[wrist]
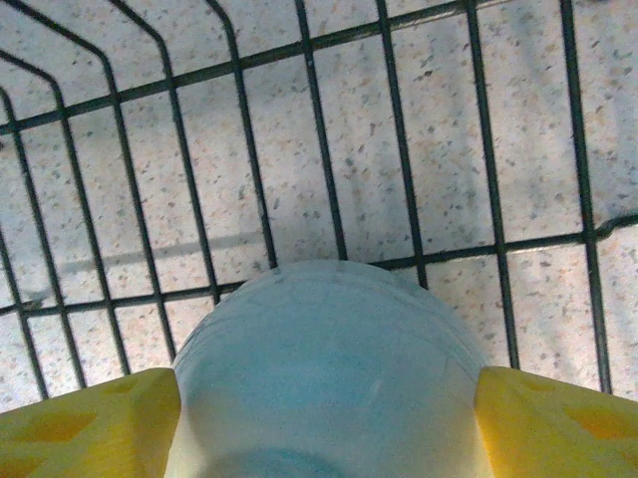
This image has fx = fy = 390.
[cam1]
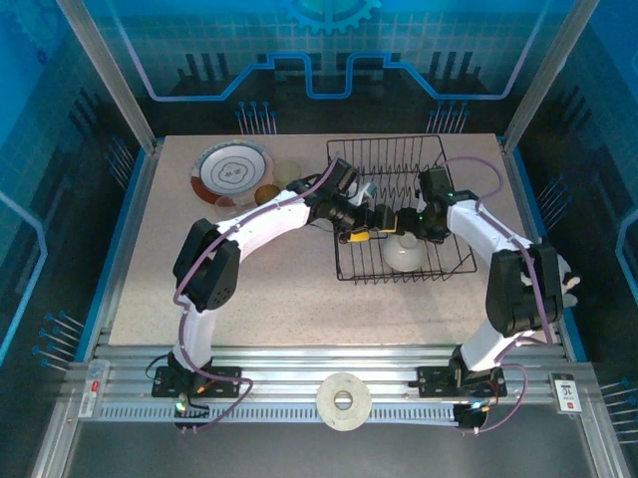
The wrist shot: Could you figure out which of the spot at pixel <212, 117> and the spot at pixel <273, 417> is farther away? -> The spot at pixel <212, 117>
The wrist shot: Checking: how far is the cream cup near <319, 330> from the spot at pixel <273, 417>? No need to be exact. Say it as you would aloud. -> Two centimetres
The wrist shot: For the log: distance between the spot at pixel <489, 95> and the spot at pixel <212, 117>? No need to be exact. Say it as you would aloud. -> Eleven centimetres
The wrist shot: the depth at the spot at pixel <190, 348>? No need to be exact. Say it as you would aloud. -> Eleven centimetres
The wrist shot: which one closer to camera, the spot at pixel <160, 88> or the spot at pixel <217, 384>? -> The spot at pixel <217, 384>
